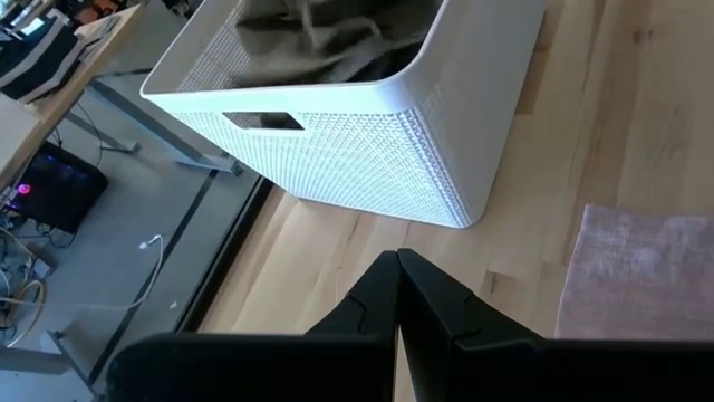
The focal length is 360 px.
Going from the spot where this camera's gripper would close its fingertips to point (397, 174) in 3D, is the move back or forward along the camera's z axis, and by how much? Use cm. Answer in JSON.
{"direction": "forward", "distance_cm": 17.1}

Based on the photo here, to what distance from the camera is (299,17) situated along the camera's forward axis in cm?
35.6

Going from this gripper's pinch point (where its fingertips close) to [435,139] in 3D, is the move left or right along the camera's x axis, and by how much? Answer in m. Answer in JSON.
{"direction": "right", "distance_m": 0.038}

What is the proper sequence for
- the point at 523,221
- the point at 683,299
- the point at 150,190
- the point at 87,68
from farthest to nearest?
the point at 150,190 → the point at 87,68 → the point at 523,221 → the point at 683,299

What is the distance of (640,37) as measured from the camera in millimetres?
374

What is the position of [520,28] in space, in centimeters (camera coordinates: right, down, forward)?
(16.0, -17.5, 35.7)

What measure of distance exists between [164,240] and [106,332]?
55.3 cm

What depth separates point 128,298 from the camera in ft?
6.474

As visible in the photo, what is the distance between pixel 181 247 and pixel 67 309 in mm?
955

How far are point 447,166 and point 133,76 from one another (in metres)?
4.195

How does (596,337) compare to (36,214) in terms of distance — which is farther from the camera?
(36,214)

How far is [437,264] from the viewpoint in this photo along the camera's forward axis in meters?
0.354

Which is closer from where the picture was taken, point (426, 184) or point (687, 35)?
point (426, 184)

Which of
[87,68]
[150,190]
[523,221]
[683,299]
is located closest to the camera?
[683,299]

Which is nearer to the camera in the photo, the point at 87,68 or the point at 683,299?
the point at 683,299

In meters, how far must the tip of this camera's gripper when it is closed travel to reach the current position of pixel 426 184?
0.177

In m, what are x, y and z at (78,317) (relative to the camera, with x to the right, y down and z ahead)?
(-1.656, 0.668, 2.108)

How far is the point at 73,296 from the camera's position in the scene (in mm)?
2264

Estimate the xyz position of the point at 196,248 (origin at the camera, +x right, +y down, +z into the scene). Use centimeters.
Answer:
(-86.0, 23.3, 190.5)

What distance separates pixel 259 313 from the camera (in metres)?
0.426

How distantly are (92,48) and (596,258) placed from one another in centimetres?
189.9

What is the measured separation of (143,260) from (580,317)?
2319 millimetres

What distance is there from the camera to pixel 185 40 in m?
0.374

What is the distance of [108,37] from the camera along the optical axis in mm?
1452

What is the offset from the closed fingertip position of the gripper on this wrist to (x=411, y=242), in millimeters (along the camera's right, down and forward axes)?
(44, 21, 269)

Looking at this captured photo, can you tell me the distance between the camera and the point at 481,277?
1.077ft

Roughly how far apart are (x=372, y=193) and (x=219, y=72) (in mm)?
221
